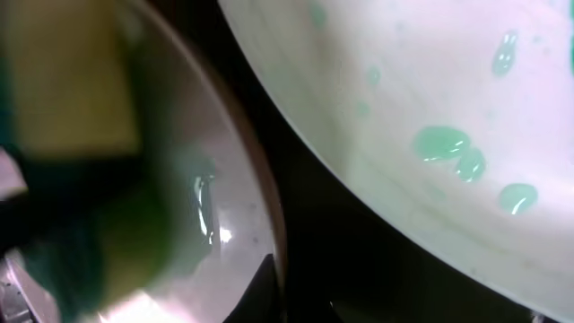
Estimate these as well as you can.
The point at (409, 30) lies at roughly 6.6 cm from the camera.
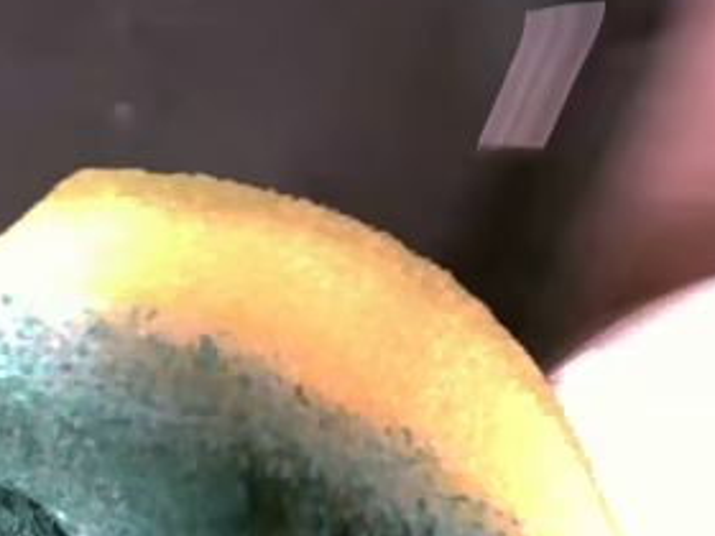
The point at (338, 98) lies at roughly 18.0 cm from the camera.
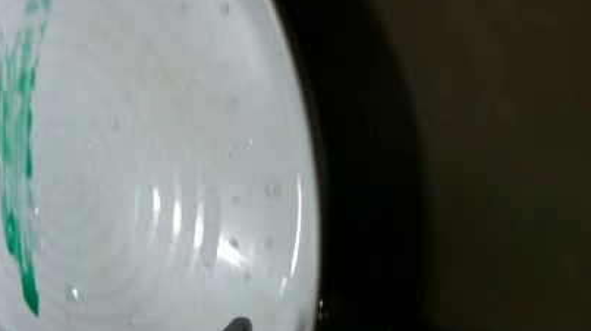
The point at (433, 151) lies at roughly 8.8 cm from the camera.
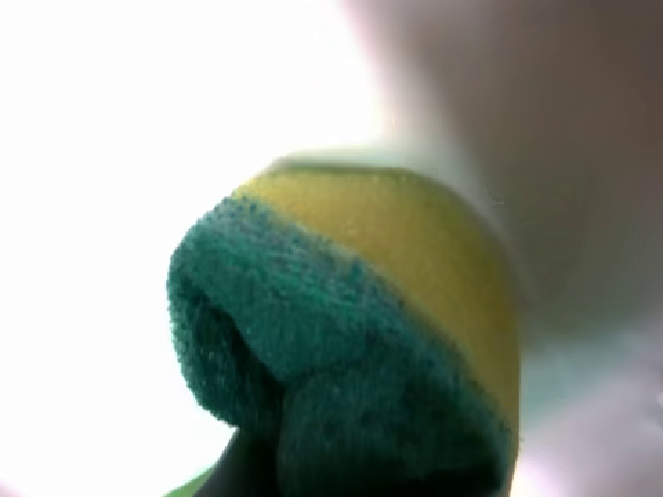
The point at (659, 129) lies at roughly 6.8 cm from the camera.
